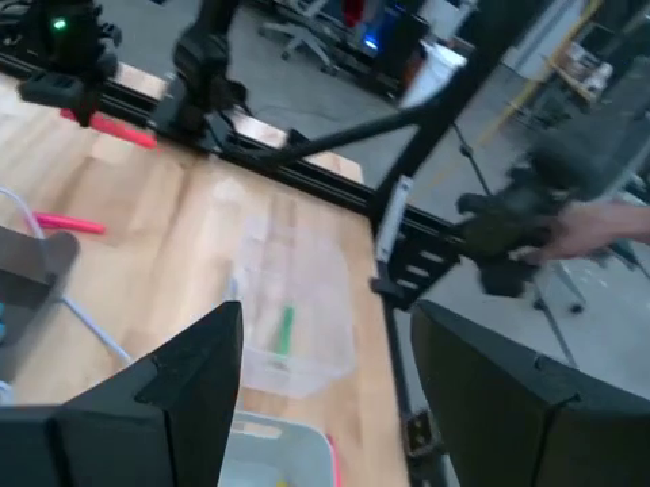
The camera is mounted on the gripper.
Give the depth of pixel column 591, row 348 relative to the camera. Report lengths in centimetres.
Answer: around 259 centimetres
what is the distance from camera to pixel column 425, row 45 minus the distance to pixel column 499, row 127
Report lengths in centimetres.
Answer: around -109 centimetres
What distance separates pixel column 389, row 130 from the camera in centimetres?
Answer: around 73 centimetres
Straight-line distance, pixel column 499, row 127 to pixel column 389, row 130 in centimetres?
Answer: around 471 centimetres
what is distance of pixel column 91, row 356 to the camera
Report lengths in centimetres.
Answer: around 41 centimetres
